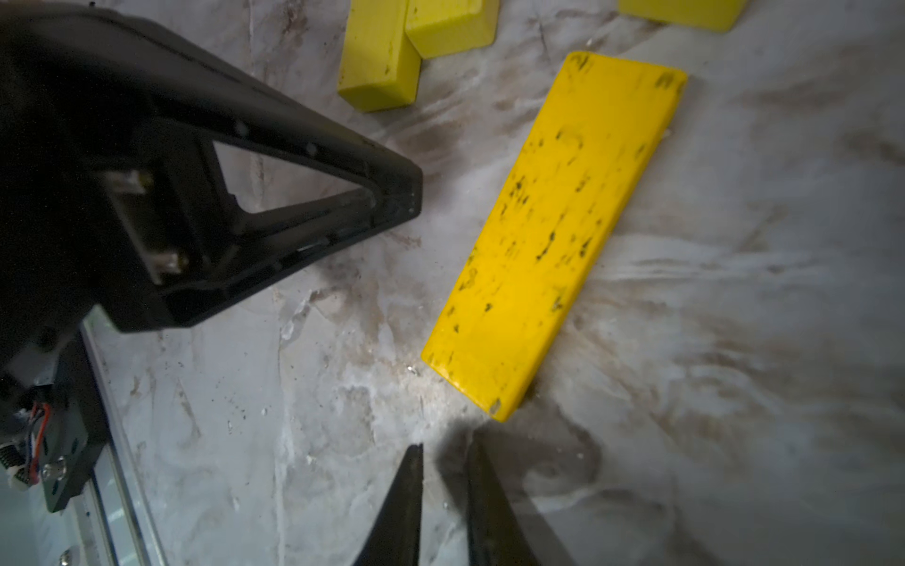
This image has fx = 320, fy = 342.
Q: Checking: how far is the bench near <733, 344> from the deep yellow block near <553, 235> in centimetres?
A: 4.8
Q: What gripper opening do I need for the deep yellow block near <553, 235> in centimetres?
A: 3.0
